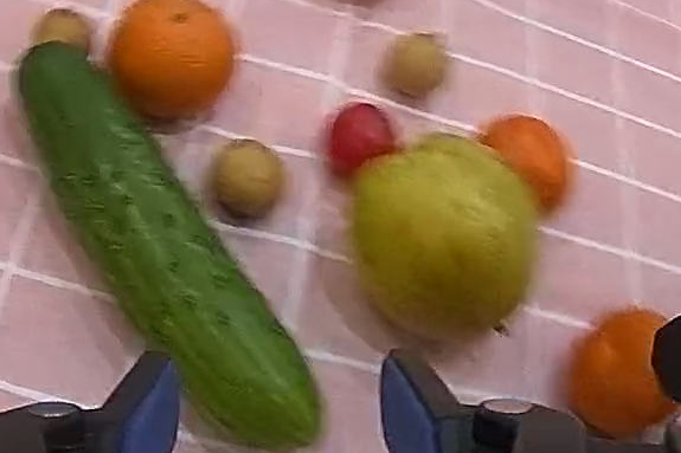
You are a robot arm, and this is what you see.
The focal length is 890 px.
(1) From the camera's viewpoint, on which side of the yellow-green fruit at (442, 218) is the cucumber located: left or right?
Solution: left
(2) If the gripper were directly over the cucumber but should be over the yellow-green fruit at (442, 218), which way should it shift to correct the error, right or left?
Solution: right
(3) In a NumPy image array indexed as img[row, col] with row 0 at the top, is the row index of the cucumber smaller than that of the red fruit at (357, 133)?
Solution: no
